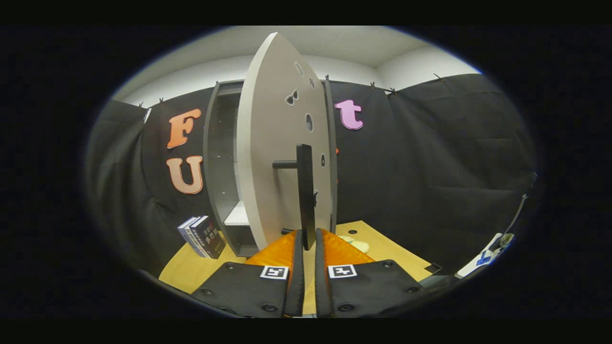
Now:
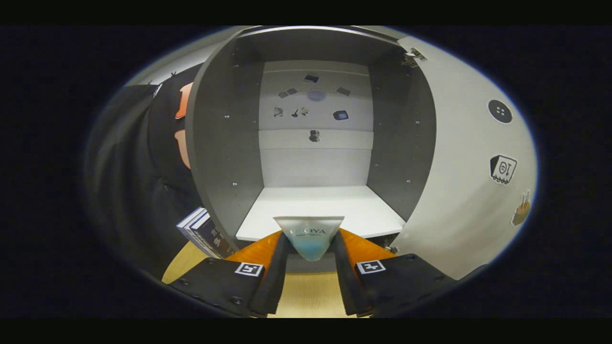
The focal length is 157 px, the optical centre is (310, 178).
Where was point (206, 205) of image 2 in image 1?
[209, 202]
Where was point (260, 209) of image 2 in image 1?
[236, 212]
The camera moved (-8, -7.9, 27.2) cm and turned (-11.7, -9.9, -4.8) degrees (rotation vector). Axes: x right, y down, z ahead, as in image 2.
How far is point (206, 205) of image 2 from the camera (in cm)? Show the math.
In image 1: (209, 202)
Lens distortion: too large to triangulate
Depth by eye: about 20.8 cm
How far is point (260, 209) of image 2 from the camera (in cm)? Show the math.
In image 1: (236, 212)
Lens distortion: too large to triangulate
Depth by eye: about 38.1 cm
